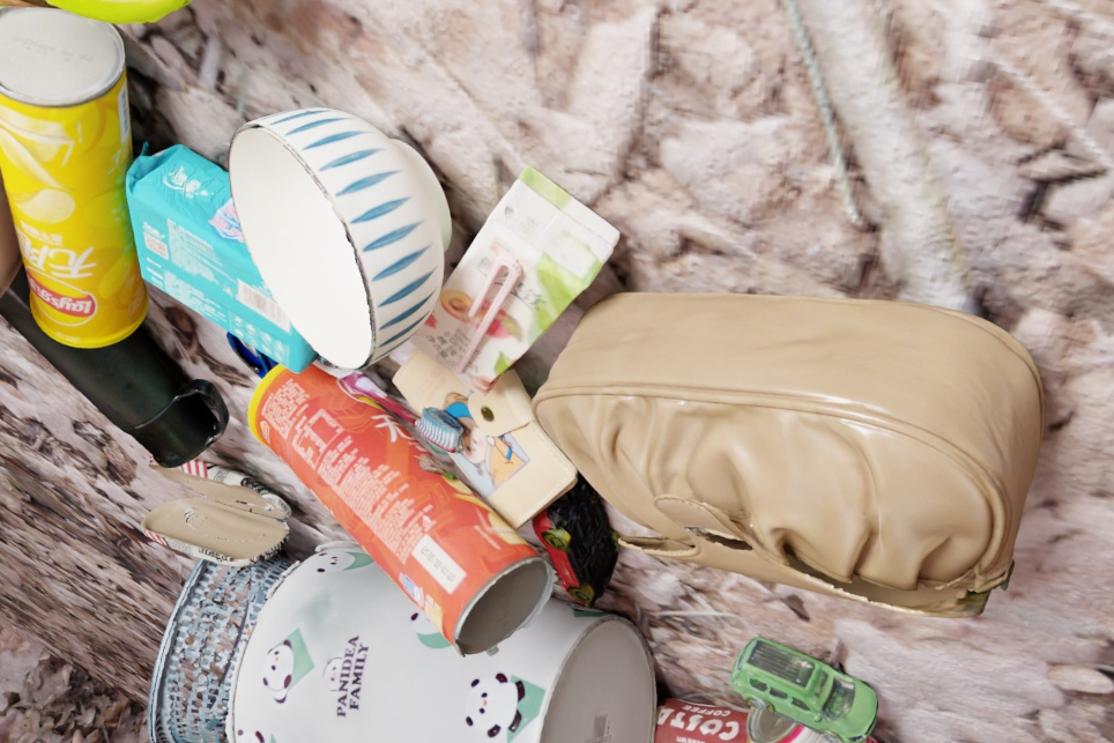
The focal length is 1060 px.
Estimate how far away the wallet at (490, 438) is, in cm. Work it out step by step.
Edge pixels: (398, 352), (526, 523)
Physical span parallel to the image plane ~ 11.8 cm
Span in pixels = sqrt((526 - 398)**2 + (523 - 352)**2) = 214 px
Distance from the camera = focal length * physical span / span in pixels = 1060 * 11.8 / 214 = 58.4 cm
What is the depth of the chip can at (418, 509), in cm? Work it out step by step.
Edge pixels: (268, 372), (522, 624)
Physical span parallel to the image plane ~ 20.9 cm
Span in pixels = sqrt((522 - 268)**2 + (624 - 372)**2) = 358 px
Distance from the camera = focal length * physical span / span in pixels = 1060 * 20.9 / 358 = 61.9 cm
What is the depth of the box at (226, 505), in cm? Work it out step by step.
Edge pixels: (151, 466), (290, 512)
Physical span parallel to the image plane ~ 13.1 cm
Span in pixels = sqrt((290 - 151)**2 + (512 - 466)**2) = 146 px
Distance from the camera = focal length * physical span / span in pixels = 1060 * 13.1 / 146 = 95.1 cm
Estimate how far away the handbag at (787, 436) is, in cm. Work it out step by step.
Edge pixels: (539, 388), (1026, 497)
Physical span parallel to the image plane ~ 21.1 cm
Span in pixels = sqrt((1026 - 539)**2 + (497 - 388)**2) = 499 px
Distance from the camera = focal length * physical span / span in pixels = 1060 * 21.1 / 499 = 44.8 cm
